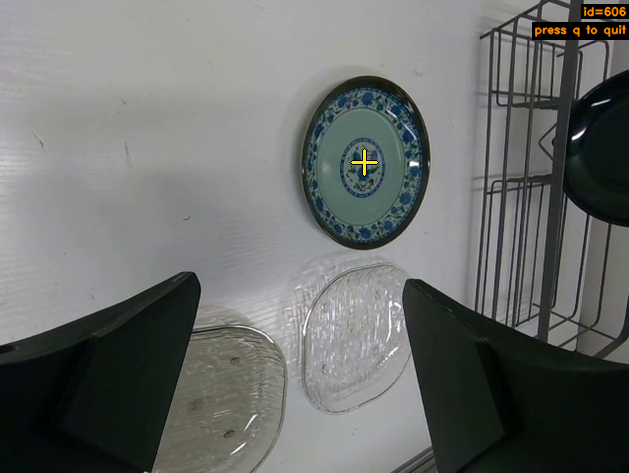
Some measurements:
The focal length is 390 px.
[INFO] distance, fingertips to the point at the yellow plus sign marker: 0.230 m
